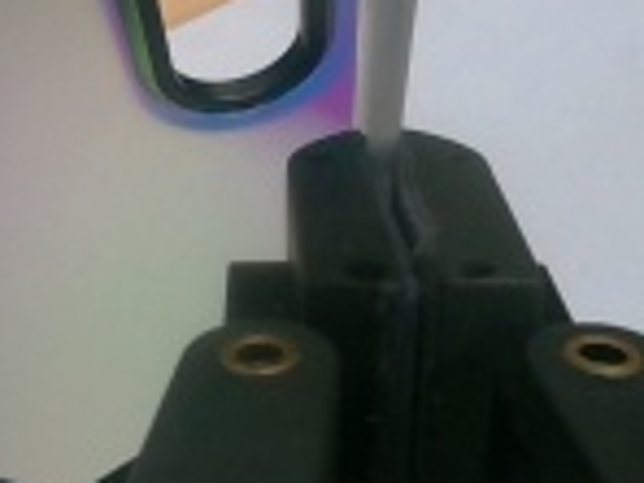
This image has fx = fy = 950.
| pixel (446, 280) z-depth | 3.4 inches |
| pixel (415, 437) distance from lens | 3.6 inches |
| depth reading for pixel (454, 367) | 3.5 inches |
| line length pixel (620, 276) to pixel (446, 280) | 10.4 inches |
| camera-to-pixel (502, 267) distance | 3.5 inches |
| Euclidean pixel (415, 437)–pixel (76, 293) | 3.3 inches |
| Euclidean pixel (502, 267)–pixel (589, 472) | 1.0 inches |
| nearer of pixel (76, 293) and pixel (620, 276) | Pixel (76, 293) |
